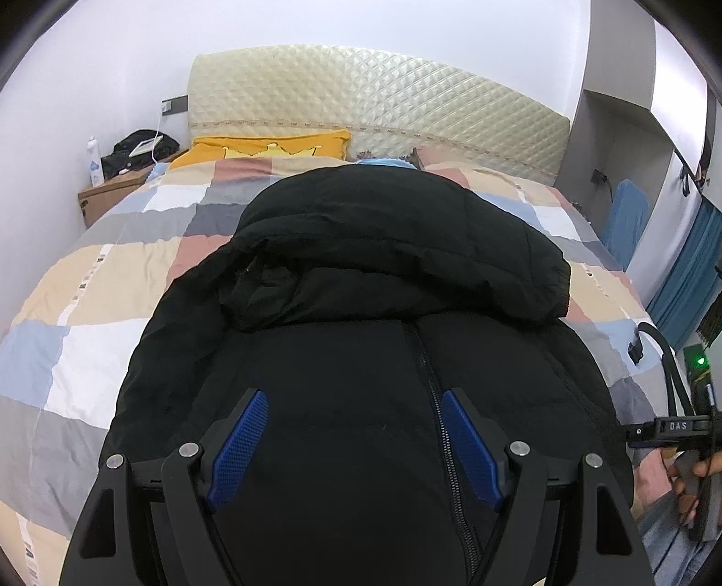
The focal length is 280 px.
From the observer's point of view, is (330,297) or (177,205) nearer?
(330,297)

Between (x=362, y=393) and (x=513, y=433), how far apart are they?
0.146 m

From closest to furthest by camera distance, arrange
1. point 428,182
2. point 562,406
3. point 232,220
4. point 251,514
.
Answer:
point 251,514, point 562,406, point 428,182, point 232,220

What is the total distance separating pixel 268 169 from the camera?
0.735m

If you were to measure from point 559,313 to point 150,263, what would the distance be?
0.663 m

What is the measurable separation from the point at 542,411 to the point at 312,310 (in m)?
0.267

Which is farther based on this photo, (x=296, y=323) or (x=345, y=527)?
(x=296, y=323)

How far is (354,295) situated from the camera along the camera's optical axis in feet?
0.975

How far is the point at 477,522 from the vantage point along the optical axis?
0.146m

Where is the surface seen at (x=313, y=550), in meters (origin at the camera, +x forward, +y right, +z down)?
(0.121, -0.029, 0.163)

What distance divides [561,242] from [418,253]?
2.585 ft

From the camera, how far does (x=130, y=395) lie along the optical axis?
0.167 metres

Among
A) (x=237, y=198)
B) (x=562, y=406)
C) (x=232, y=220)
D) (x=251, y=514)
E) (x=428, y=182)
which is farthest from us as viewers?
(x=237, y=198)

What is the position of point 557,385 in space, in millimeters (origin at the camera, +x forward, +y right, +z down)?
(266, 237, 106)

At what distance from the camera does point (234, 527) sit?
121mm

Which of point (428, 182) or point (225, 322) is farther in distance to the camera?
point (428, 182)

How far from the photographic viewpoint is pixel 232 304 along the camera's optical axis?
27.2cm

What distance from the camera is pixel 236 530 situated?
0.120 meters

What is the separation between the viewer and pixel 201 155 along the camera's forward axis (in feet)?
2.523

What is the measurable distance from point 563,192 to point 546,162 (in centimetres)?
24.8

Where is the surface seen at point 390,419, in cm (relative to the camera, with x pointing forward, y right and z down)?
(21.3, 2.5, 10.3)

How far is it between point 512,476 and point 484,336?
0.273m

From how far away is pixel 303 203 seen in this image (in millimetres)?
301
